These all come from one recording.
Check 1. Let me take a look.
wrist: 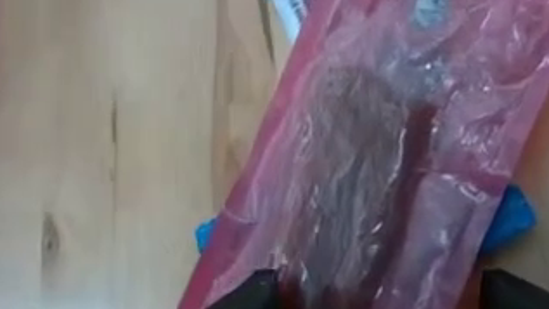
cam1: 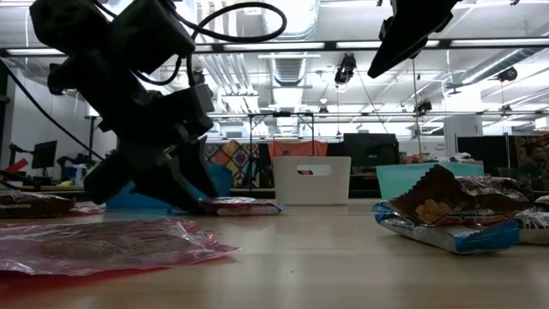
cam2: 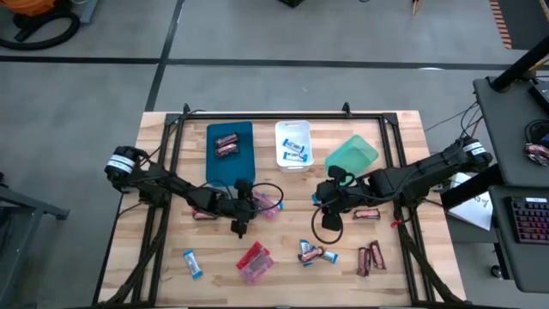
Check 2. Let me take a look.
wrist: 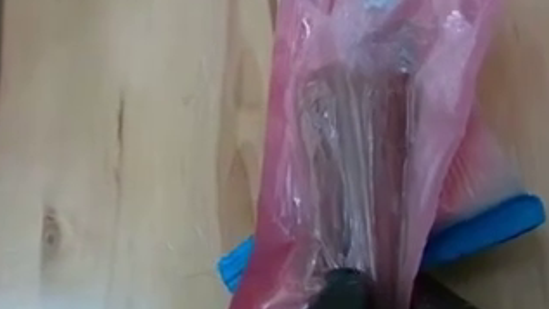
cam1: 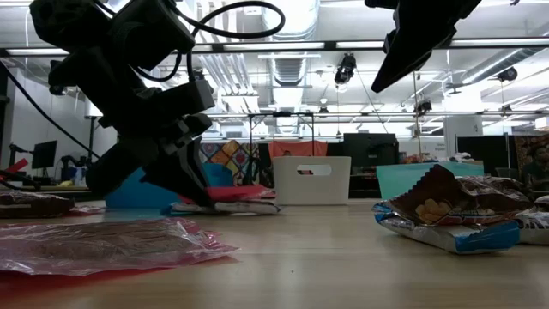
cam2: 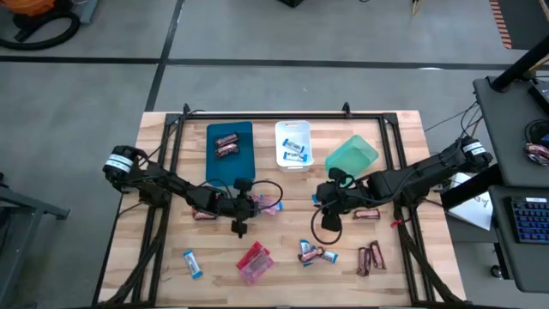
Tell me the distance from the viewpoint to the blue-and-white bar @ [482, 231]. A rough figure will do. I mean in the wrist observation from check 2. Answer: 0.10 m.
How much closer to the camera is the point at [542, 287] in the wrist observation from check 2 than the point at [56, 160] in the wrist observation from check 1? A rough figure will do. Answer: 0.08 m.
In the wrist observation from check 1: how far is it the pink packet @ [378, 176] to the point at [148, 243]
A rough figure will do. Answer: 0.07 m.
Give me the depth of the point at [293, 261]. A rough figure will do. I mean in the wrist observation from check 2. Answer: 0.11 m.
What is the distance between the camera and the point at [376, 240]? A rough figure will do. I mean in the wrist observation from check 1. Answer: 0.10 m.
